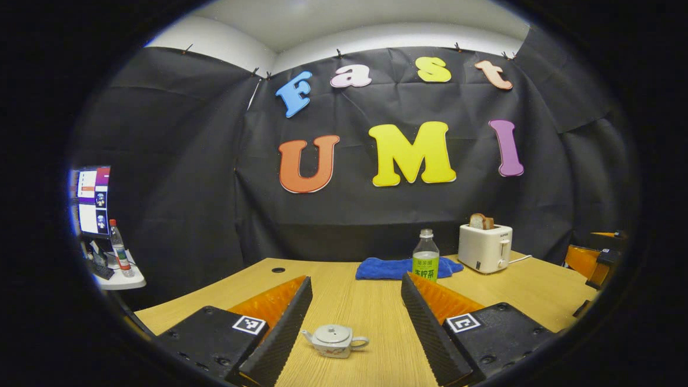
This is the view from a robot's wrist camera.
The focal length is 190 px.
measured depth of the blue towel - 56.8 cm
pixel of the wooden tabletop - (x=360, y=302)
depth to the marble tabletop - marble tabletop not found
